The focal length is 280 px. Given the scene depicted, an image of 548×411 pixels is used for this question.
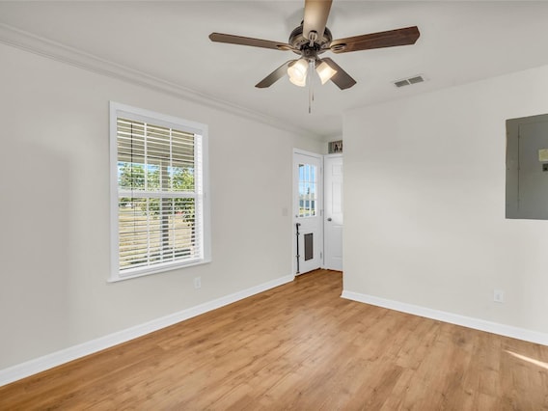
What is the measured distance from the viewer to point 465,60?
7.98 feet

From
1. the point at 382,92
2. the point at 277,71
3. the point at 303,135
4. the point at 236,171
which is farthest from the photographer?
the point at 303,135

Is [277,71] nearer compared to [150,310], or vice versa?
[277,71]

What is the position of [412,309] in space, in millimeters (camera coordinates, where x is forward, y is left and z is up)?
(3277, -1607, -1203)

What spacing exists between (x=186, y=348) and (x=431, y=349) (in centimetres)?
217

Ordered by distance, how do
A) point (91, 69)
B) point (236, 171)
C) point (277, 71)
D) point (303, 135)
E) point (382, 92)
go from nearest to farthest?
point (277, 71) → point (91, 69) → point (382, 92) → point (236, 171) → point (303, 135)

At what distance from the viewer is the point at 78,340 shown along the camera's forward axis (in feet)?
7.92

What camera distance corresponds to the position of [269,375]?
214 centimetres

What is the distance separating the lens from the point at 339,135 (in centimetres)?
516

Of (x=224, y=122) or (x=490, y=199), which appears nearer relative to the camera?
(x=490, y=199)

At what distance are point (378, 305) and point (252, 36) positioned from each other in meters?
3.23

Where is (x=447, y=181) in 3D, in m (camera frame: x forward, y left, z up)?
(3.06, -1.88, 0.26)

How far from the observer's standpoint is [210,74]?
108 inches

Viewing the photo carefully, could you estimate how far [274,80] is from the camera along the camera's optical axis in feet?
7.25

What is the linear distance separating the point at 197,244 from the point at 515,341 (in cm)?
333

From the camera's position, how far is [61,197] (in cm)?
234

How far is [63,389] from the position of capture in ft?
6.65

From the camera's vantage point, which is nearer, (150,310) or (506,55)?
(506,55)

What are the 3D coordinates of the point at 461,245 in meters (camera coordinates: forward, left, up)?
(2.98, -1.99, -0.42)

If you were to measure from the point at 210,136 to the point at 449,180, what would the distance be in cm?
274

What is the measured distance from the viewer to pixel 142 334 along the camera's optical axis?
281cm

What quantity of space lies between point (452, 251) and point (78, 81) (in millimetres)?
3940

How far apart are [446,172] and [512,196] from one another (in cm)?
62
